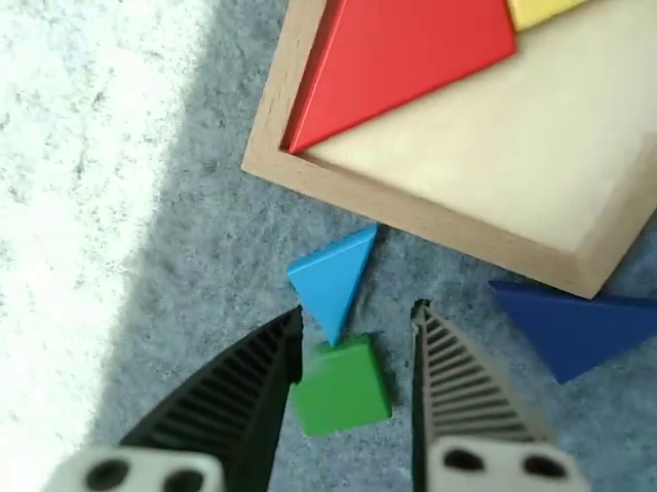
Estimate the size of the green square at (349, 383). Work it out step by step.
Real size ≈ 3.5 cm
Opposite edges: (293, 400), (384, 374)
Size in pixels = √((384 − 293)² + (400 − 374)²) = 95 px
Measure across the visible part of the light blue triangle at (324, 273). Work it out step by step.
Real size ≈ 2.4 cm
Opposite edges: (293, 262), (359, 286)
Size in pixels = √((359 − 293)² + (286 − 262)²) = 70 px
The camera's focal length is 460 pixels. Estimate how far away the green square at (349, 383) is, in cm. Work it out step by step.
Distance = focal length × real size / size in pixels = 460 × 3.5 / 95 = 16.9 cm
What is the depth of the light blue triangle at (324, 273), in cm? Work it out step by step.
Distance = focal length × real size / size in pixels = 460 × 2.4 / 70 = 15.8 cm
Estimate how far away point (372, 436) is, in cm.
19.1
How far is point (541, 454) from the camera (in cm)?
7.3
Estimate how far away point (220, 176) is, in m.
0.154
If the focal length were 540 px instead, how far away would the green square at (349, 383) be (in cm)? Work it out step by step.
Distance = focal length × real size / size in pixels = 540 × 3.5 / 95 = 19.9 cm
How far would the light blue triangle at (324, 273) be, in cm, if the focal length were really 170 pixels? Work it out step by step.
Distance = focal length × real size / size in pixels = 170 × 2.4 / 70 = 5.8 cm
